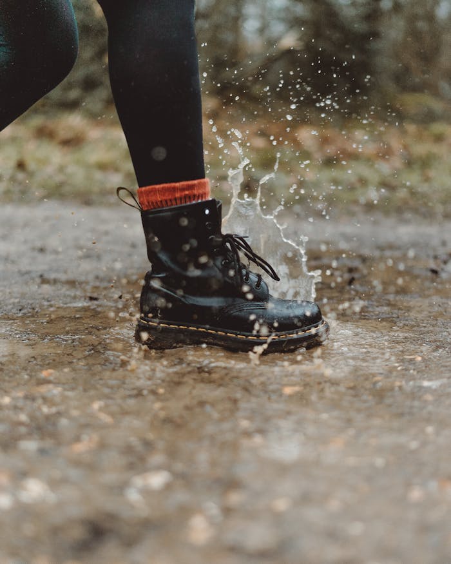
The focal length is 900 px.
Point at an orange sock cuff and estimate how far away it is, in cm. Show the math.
Location: (173, 193)
Edges: (138, 199), (209, 188)
Size in pixels = √((209 − 138)² + (199 − 188)²) = 72 px
Real size ≈ 10.3 cm
Distance = focal length × real size ÷ size in pixels = 900 × 10.3 ÷ 72 = 128.8 cm
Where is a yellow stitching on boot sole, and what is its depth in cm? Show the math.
Location: (232, 334)
Edges: (139, 320), (323, 325)
Size in pixels = √((323 − 139)² + (325 − 320)²) = 184 px
Real size ≈ 27.3 cm
Distance = focal length × real size ÷ size in pixels = 900 × 27.3 ÷ 184 = 133.5 cm
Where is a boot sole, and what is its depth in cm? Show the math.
Location: (225, 338)
Edges: (134, 334), (326, 338)
Size in pixels = √((326 − 134)² + (338 − 334)²) = 192 px
Real size ≈ 28.0 cm
Distance = focal length × real size ÷ size in pixels = 900 × 28.0 ÷ 192 = 131.2 cm
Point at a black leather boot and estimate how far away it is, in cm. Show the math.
Location: (214, 289)
Edges: (121, 198), (312, 345)
Size in pixels = √((312 − 121)² + (345 − 198)²) = 241 px
Real size ≈ 35.3 cm
Distance = focal length × real size ÷ size in pixels = 900 × 35.3 ÷ 241 = 131.8 cm
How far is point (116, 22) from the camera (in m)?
1.242
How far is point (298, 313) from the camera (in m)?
1.336
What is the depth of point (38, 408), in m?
1.102
